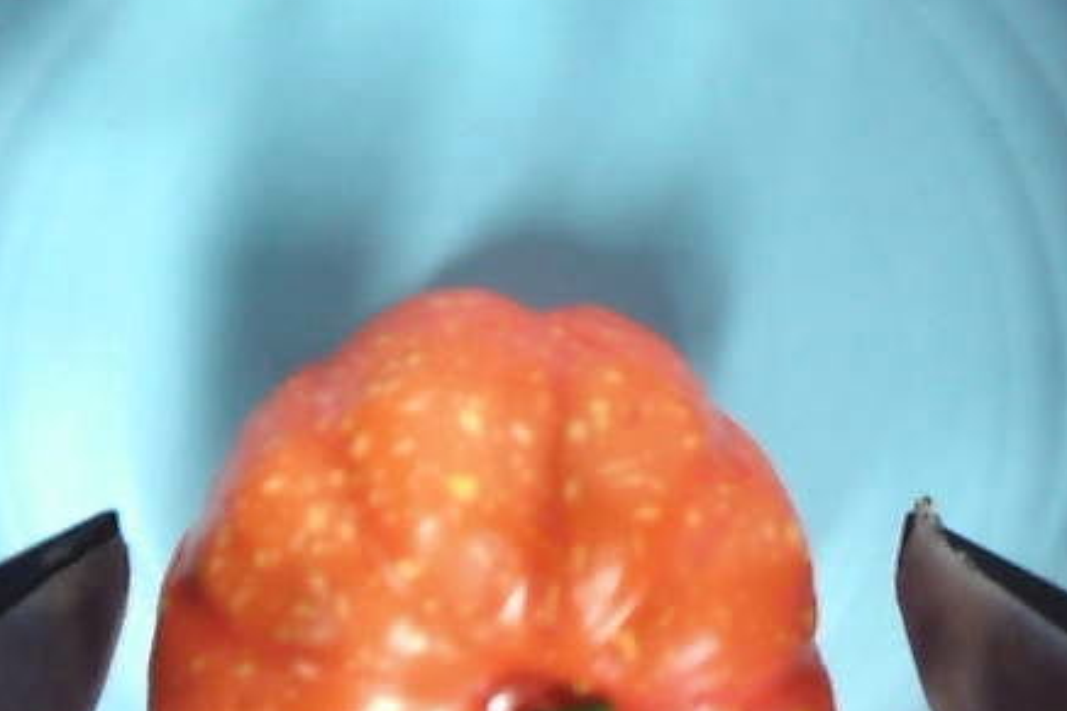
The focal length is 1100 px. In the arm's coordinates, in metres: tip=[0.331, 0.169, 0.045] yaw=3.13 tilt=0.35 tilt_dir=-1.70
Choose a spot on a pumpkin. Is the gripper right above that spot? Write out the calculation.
Pumpkin: pixel (499, 580)
Where the gripper would land: (516, 541)
Gap right in the picture ≈ -0.003 m
Gap up in the picture ≈ 0.002 m
Picture right, in the arm's axes = (cos(yaw), sin(yaw)) = (cos(3.13), sin(3.13)) = (-1.000, 0.012)
Picture up, in the arm's axes = (-sin(yaw), cos(yaw)) = (-0.012, -1.000)
Move = gap right × picture right + gap up × picture up = -0.003 × (-1.000, 0.012) + 0.002 × (-0.012, -1.000) = (0.003, -0.002) m
Target = tip + move = (0.331, 0.169) + (0.003, -0.002) = (0.334, 0.167) m
Length of the move = √(0.003² + (-0.002)²) = 0.004 m
Lined up (within 0.02 m)? 0.004 < 0.02, so yes
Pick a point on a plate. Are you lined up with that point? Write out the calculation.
Plate: pixel (499, 40)
Where the gripper would land: (516, 541)
Gap right in the picture ≈ -0.002 m
Gap up in the picture ≈ 0.068 m
Picture right, in the arm's axes = (cos(yaw), sin(yaw)) = (cos(3.13), sin(3.13)) = (-1.000, 0.012)
Picture up, in the arm's axes = (-sin(yaw), cos(yaw)) = (-0.012, -1.000)
Move = gap right × picture right + gap up × picture up = -0.002 × (-1.000, 0.012) + 0.068 × (-0.012, -1.000) = (0.001, -0.068) m
Target = tip + move = (0.331, 0.169) + (0.001, -0.068) = (0.332, 0.101) m
Length of the move = √(0.001² + (-0.068)²) = 0.068 m
Lined up (within 0.02 m)? 0.068 ≥ 0.02, so no
